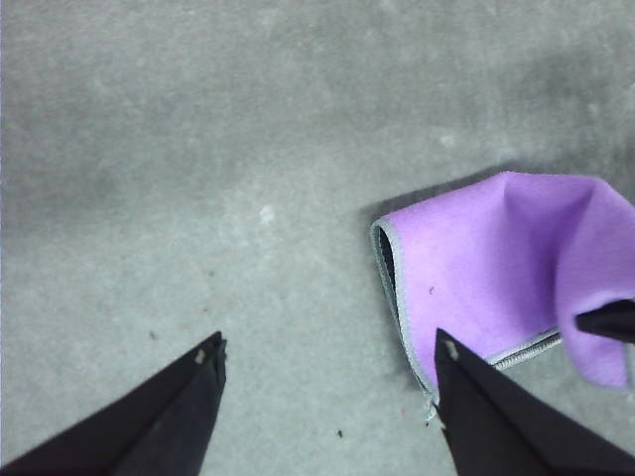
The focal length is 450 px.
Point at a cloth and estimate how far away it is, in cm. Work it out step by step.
Pixel: (494, 262)
Edge pixels: (499, 174), (512, 364)
Apparent size = sqrt((512 - 499)**2 + (364 - 174)**2) = 190 px
Actual size ~ 13.0 cm
Depth = focal length * actual size / apparent size = 450 * 13.0 / 190 = 30.8 cm
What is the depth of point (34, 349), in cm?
21.9
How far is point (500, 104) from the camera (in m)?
0.31
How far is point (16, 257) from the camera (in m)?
0.21
